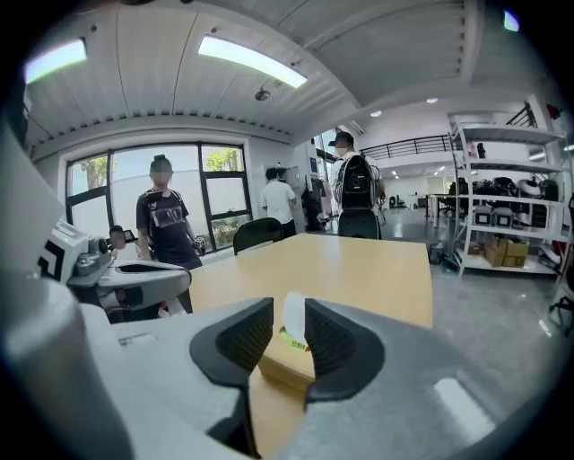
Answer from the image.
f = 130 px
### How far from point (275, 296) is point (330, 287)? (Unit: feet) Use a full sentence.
From point (330, 287) to point (275, 296) it is 0.6 feet.

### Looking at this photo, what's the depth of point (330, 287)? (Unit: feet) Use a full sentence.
Measured from the camera, point (330, 287) is 1.4 feet away.

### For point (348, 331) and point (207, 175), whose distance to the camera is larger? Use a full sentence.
Of the two, point (348, 331) and point (207, 175), the farther is point (207, 175).

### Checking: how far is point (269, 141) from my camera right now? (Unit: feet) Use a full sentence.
The camera is separated from point (269, 141) by 8.8 feet.

